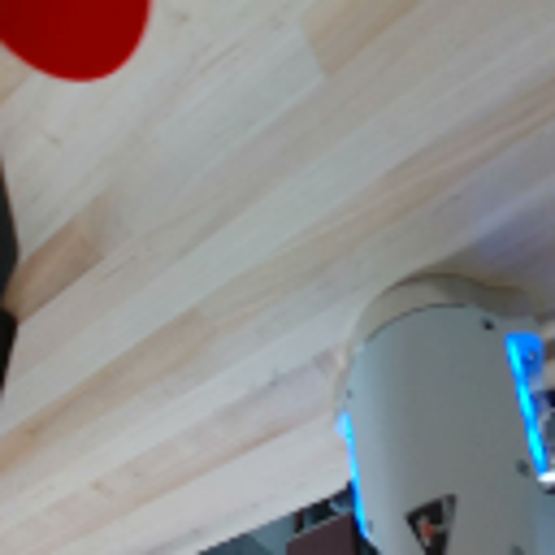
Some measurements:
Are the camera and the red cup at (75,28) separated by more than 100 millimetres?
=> Yes
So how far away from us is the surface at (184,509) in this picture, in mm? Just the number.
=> 675
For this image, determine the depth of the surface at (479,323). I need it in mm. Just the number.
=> 395
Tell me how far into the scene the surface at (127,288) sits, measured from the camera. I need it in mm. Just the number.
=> 420
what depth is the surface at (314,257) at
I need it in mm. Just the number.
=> 402
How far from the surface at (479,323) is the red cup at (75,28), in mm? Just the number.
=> 305
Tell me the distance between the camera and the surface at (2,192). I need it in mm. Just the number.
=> 360
